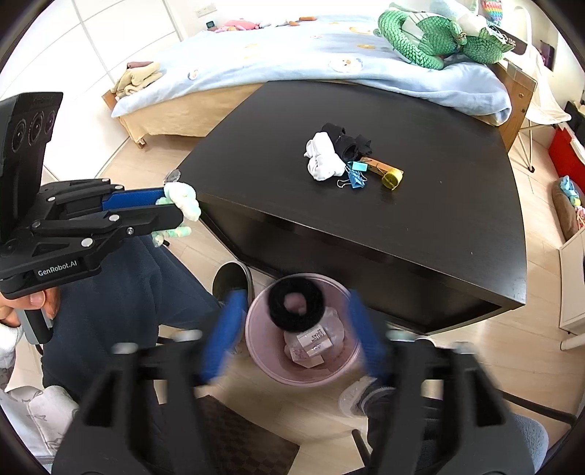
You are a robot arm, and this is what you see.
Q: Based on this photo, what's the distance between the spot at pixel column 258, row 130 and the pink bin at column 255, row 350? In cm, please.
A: 39.8
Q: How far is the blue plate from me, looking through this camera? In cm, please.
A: Not in this picture.
